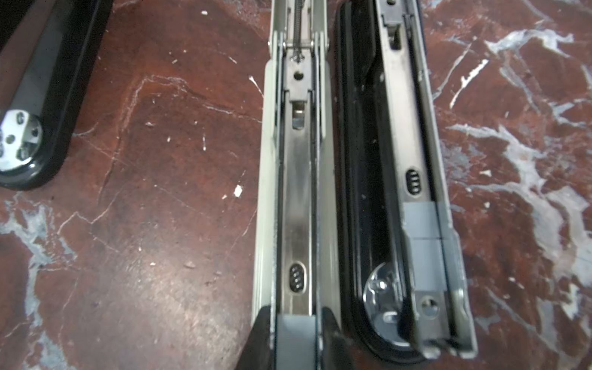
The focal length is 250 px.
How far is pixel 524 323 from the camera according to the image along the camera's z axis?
0.349 ft

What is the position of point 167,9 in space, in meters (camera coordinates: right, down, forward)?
(-0.073, -0.093, 0.138)

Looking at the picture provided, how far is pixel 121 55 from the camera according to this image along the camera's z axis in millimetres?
134

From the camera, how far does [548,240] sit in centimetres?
11.1

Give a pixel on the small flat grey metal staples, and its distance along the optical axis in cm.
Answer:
(422, 235), 8.4 cm

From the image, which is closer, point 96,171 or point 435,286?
point 435,286

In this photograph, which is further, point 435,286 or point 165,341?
point 165,341

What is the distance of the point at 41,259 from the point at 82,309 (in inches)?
1.21

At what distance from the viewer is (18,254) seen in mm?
117

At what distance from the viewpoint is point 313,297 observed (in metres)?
0.082

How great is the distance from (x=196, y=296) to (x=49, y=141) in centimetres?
9.7

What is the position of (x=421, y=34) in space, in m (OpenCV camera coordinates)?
(0.050, -0.056, 0.098)

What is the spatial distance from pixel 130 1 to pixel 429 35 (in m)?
0.168

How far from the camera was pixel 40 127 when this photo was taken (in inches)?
4.57

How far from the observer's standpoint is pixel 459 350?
74 mm

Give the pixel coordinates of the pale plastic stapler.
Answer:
(296, 181)

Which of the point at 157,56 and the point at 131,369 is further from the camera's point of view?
the point at 157,56

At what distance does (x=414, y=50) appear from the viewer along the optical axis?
99 millimetres

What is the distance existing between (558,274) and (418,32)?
4.36 inches
